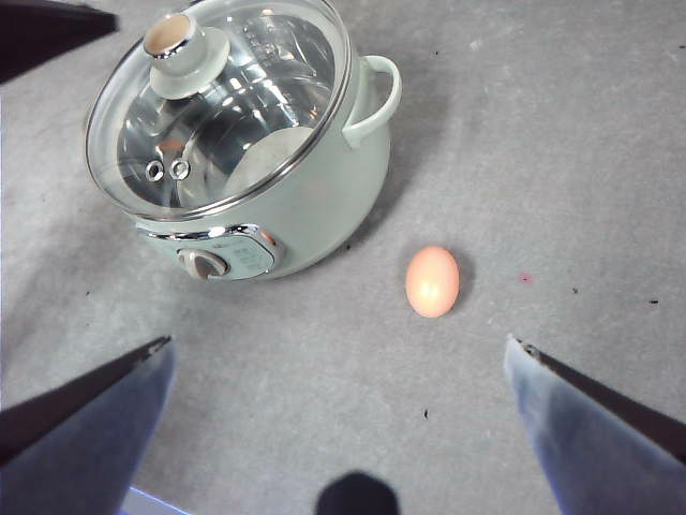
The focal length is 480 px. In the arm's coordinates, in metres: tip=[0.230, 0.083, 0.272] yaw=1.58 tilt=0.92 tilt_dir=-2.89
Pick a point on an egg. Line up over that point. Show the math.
Egg: pixel (432, 281)
Spot straight below the gripper: (453, 462)
Offset right in the image ≈ 0.000 m
Offset up in the image ≈ 0.125 m
Image right, in the arm's axes = (cos(yaw), sin(yaw)) = (cos(1.58), sin(1.58)) = (-0.009, 1.000)
Image up, in the arm's axes = (-sin(yaw), cos(yaw)) = (-1.000, -0.009)
Move = offset right · image right + offset up · image up = 0.000 · (-0.009, 1.000) + 0.125 · (-1.000, -0.009) = (-0.125, -0.001) m
Goal = tip + move = (0.230, 0.083) + (-0.125, -0.001) = (0.105, 0.082) m
Distance to move = √((-0.125)² + (-0.001)²) = 0.125 m
Lined up before moving (within 0.02 m)? 0.125 ≥ 0.02, so no
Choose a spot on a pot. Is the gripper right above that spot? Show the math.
Pot: pixel (257, 161)
Spot straight below the gripper: (453, 462)
Offset right in the image ≈ -0.169 m
Offset up in the image ≈ 0.285 m
Image right, in the arm's axes = (cos(yaw), sin(yaw)) = (cos(1.58), sin(1.58)) = (-0.009, 1.000)
Image up, in the arm's axes = (-sin(yaw), cos(yaw)) = (-1.000, -0.009)
Move = offset right · image right + offset up · image up = -0.169 · (-0.009, 1.000) + 0.285 · (-1.000, -0.009) = (-0.283, -0.172) m
Goal = tip + move = (0.230, 0.083) + (-0.283, -0.172) = (-0.053, -0.089) m
Distance to move = √((-0.283)² + (-0.172)²) = 0.331 m
Lined up (within 0.02 m)? 0.331 ≥ 0.02, so no
